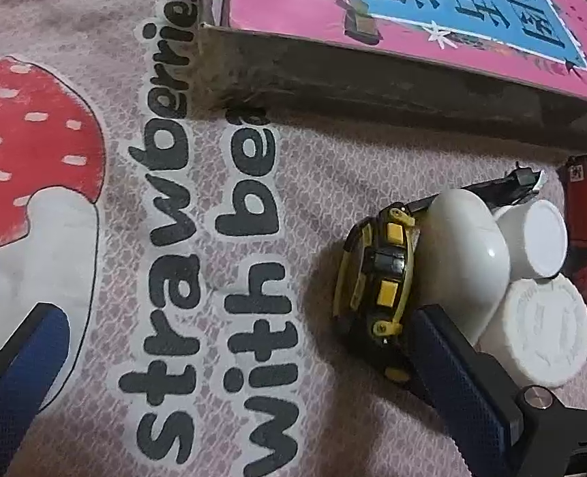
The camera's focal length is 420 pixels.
For the yellow-and-black tape measure near <375, 277> versus the spot at pixel <540, 26>, closer to the camera is the yellow-and-black tape measure near <375, 277>.
The spot at pixel <433, 160> and the spot at pixel <433, 397> differ in depth, and the closer of them is the spot at pixel <433, 397>.
The distance from the camera to the spot at pixel <232, 289> is 13 centimeters.
The Euclidean distance from the spot at pixel <232, 289> to the spot at pixel <433, 160> measures 10 centimeters.
The spot at pixel <560, 9> is at a depth of 23 centimeters.
The yellow-and-black tape measure near <375, 277> and the spot at pixel <298, 78> sit about 7 centimeters from each other.
